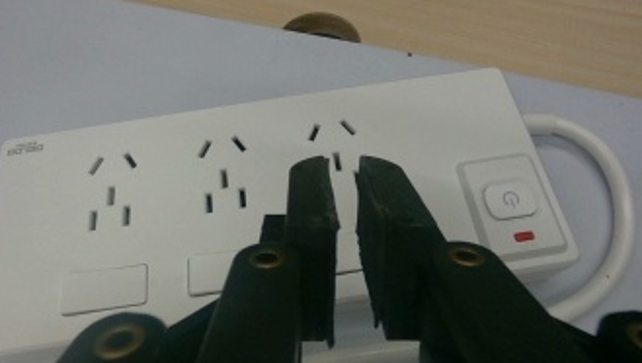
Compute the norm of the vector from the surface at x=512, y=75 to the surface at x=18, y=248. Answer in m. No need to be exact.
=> 0.23
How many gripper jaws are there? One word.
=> Two
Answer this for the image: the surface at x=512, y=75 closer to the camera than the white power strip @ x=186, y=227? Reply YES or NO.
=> NO
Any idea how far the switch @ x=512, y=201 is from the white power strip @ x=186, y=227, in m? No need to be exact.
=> 0.12
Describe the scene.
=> A white power strip with groups of socket slots and a power button lies on a pale bluish-grey surface, with its white cord curving around on the right. A dark gripper reaches over it from the bottom of the view. Behind is a light wood surface with a dark round hole.
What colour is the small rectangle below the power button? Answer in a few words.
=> Red
